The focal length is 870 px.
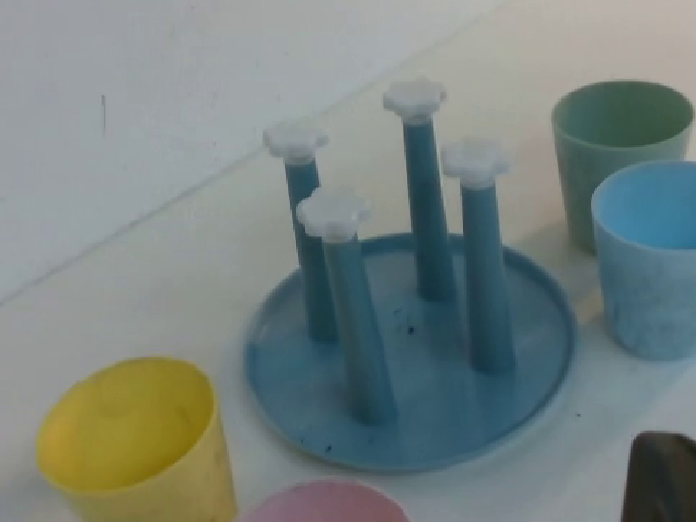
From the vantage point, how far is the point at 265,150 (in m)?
0.718

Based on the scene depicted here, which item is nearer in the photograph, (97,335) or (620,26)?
(97,335)

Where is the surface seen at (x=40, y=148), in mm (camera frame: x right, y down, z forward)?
(-205, -75, 585)

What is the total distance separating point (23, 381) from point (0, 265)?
0.319 ft

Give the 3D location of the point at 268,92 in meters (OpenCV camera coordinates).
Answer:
(-0.064, -0.135, 0.701)

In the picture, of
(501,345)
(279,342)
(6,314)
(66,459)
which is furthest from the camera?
(6,314)

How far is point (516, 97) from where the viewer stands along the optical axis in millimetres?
718

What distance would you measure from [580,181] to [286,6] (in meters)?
0.292

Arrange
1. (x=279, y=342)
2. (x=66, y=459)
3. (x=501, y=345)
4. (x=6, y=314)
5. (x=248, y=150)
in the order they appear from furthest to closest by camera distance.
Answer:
(x=248, y=150), (x=6, y=314), (x=279, y=342), (x=501, y=345), (x=66, y=459)

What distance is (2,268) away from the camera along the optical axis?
60.0 cm

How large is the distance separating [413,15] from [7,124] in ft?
1.240

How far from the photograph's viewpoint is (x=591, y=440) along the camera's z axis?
435mm

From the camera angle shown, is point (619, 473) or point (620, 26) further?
point (620, 26)

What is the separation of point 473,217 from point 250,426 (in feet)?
0.570

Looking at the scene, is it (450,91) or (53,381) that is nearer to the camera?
(53,381)

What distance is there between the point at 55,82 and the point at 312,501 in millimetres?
365

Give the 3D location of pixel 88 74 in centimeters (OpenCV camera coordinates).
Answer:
(-17.4, -12.5, 58.8)

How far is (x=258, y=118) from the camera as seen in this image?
2.311ft

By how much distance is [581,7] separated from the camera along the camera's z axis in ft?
2.713

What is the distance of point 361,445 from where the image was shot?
454 mm

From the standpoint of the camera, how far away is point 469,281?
17.42 inches

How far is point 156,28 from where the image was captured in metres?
0.610

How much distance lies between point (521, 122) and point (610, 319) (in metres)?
0.251
